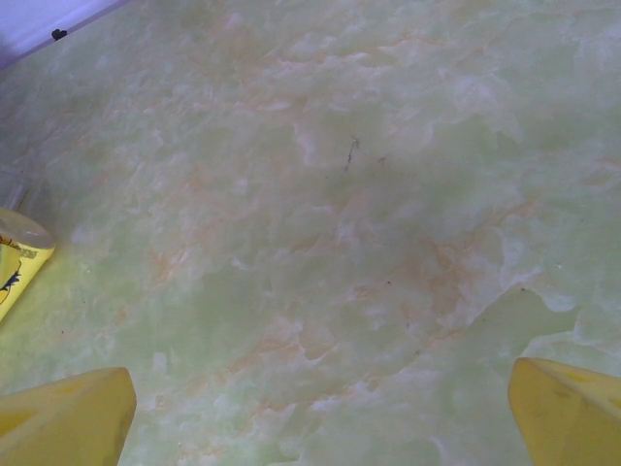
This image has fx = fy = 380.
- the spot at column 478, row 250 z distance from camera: 20.5 cm
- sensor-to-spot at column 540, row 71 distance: 22.5 cm
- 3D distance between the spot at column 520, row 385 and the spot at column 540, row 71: 21.1 cm
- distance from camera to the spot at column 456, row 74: 24.7 cm
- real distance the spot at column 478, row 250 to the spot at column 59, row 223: 37.2 cm
